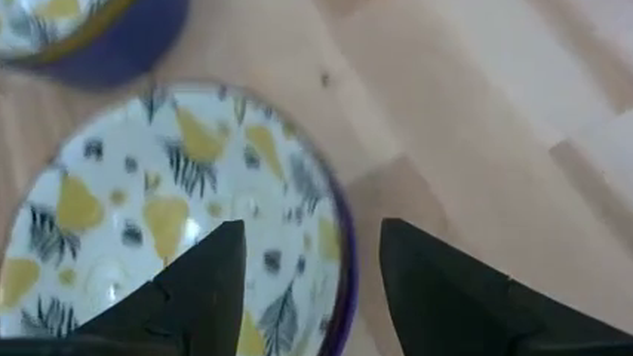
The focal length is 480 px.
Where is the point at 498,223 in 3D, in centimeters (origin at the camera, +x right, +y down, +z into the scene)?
(6.6, 1.6, 18.3)

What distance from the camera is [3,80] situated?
0.868ft

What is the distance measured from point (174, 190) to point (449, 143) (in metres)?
0.11

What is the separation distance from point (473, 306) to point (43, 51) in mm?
193

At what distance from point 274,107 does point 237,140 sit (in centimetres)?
5.2

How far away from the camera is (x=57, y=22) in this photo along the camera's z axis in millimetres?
249

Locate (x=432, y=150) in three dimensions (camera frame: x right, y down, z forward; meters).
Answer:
(0.046, -0.011, 0.196)

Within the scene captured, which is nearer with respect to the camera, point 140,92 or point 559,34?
point 559,34

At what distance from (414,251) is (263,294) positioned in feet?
0.33

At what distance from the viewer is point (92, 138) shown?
0.17m

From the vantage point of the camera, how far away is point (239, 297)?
0.09 m

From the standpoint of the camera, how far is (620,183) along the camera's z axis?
0.18 metres

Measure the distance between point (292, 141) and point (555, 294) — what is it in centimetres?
10.5

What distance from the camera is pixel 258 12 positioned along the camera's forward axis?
23.7 centimetres

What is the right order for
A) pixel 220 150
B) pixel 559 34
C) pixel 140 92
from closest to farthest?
1. pixel 220 150
2. pixel 559 34
3. pixel 140 92

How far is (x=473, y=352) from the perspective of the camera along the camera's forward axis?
71 mm

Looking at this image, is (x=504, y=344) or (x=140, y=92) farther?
(x=140, y=92)

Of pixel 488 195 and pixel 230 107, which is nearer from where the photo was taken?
pixel 230 107

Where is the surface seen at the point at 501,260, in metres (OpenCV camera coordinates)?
(0.066, 0.029, 0.179)

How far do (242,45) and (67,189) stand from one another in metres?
0.11

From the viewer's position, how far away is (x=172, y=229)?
0.633ft

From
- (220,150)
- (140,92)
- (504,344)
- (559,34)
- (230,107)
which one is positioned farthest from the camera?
(140,92)

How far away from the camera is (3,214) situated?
23.5 centimetres
